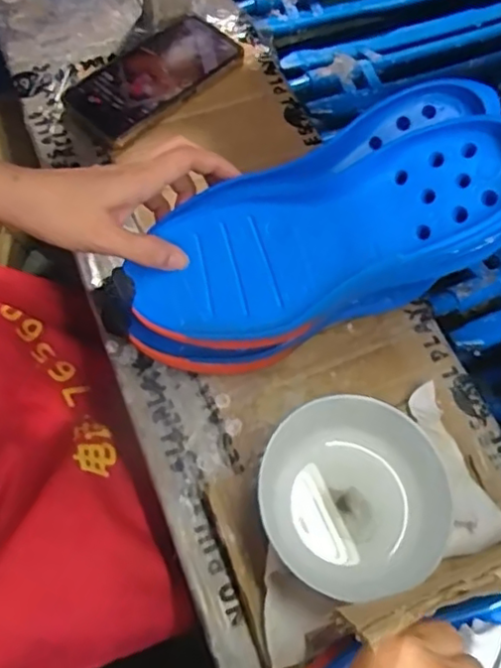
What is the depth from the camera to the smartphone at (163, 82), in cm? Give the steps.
Edge pixels: (84, 130), (216, 27)
Actual size parallel to the image plane ≈ 15.4 cm
Size in pixels = √((216 - 84)² + (130 - 27)²) = 167 px
Focal length ≈ 630 px
Depth = focal length × actual size / size in pixels = 630 × 15.4 / 167 = 58.1 cm
